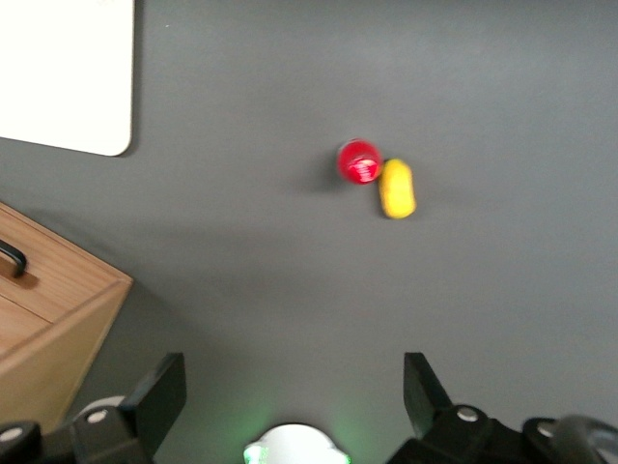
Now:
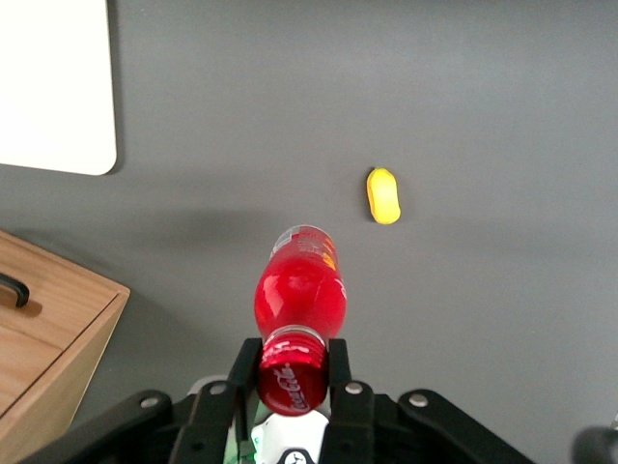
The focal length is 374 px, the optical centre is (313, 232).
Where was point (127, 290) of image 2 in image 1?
[130, 279]
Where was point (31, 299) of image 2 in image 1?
[29, 272]
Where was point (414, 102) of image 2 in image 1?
[431, 93]
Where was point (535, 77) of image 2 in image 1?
[559, 70]
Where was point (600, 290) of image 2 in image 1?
out of view
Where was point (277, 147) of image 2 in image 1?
[289, 134]
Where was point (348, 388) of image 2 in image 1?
on the gripper
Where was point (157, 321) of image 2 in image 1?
[157, 315]
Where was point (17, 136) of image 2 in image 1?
[38, 114]
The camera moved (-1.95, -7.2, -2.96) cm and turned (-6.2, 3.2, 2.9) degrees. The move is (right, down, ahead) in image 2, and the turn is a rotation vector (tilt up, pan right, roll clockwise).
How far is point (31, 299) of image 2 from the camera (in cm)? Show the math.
In image 1: (29, 272)
Lens distortion: small
With the camera's turn undone = (29, 272) rotated by (6.2, -3.2, -2.9) degrees = (-1, 248)
Parallax in y = 248 - 299 = -51 px
Pixels from centre = 248 - 232 = 16 px
Depth = (focal length * move down - pixels from centre * move ahead) / parallax = (374 * (-7.2) - 16 * (-2.96)) / (-51) = (-2692.8 - (-47.36)) / (-51) = -2645.44 / (-51) = 51.9 cm
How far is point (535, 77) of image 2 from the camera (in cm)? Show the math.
In image 1: (559, 70)
Lens distortion: small
With the camera's turn undone = (559, 70) rotated by (6.2, -3.2, -2.9) degrees = (533, 14)
Parallax in y = 14 - 77 = -63 px
Pixels from centre = 14 - 232 = -218 px
Depth = (focal length * move down - pixels from centre * move ahead) / parallax = (374 * (-7.2) - (-218) * (-2.96)) / (-63) = (-2692.8 - 645.28) / (-63) = -3338.08 / (-63) = 53.0 cm
